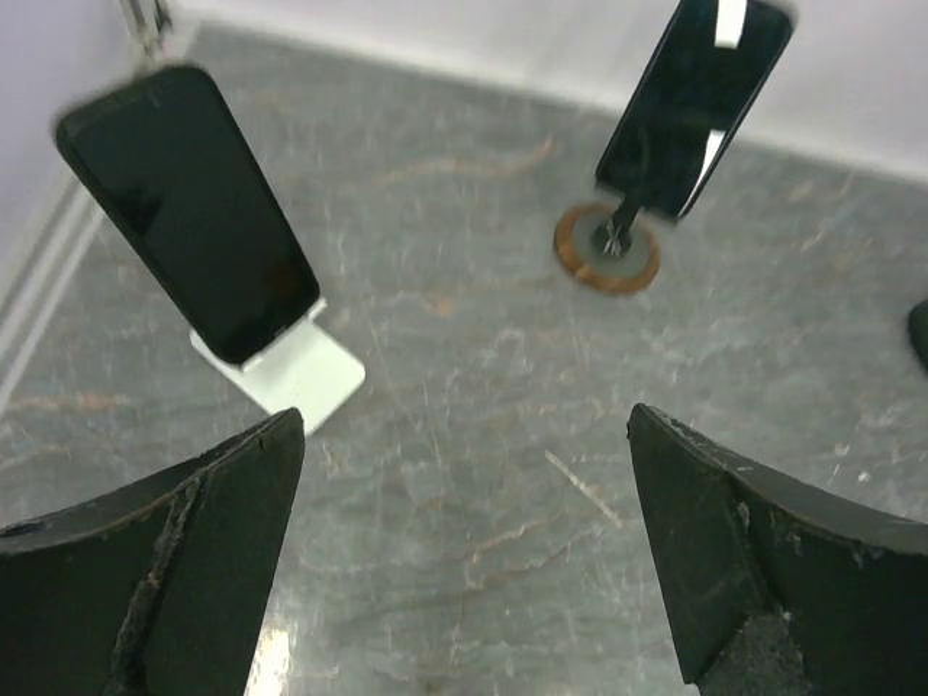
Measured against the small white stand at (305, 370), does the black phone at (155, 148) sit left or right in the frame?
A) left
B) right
A
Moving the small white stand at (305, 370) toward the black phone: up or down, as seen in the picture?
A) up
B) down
A
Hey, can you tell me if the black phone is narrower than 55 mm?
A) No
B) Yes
A
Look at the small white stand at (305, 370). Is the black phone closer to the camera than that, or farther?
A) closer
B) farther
A
